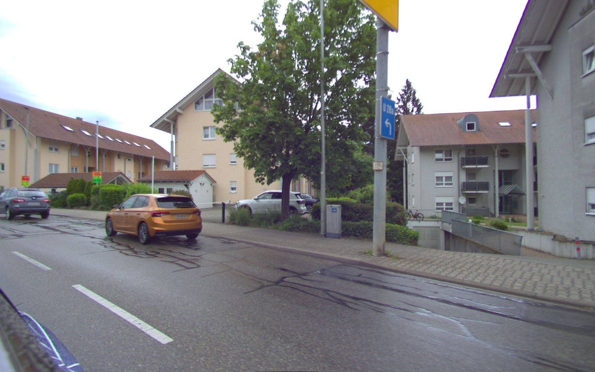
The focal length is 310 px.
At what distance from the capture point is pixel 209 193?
97.4 ft

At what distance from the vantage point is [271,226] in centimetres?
1298

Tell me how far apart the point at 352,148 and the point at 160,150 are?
62965 millimetres

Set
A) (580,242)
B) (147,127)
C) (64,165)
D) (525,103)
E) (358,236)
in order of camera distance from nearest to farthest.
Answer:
(358,236), (580,242), (525,103), (147,127), (64,165)

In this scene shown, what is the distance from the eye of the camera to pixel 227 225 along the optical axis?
13597 mm

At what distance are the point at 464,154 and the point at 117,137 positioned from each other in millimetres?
55456

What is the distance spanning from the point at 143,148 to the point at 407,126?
159 feet

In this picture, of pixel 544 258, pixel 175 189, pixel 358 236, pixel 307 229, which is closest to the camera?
pixel 358 236

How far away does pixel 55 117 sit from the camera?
150ft

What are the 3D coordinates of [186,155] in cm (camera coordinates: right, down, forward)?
(-1093, -289, 3169)

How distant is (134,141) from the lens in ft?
199

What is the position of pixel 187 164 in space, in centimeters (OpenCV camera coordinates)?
(-1075, -201, 3161)

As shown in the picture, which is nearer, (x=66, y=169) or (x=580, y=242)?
(x=580, y=242)

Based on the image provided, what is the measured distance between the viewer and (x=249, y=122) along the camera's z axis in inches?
446

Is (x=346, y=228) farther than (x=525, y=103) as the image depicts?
No

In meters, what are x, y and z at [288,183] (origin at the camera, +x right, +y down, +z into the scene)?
(-0.19, -0.04, 12.96)

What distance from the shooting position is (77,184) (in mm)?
27341

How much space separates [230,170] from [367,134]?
21.2m

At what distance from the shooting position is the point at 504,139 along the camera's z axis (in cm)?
3374

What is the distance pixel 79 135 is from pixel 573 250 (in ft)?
178

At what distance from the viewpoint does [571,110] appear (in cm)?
1432

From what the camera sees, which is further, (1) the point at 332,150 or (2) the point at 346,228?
(1) the point at 332,150

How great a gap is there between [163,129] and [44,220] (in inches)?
672
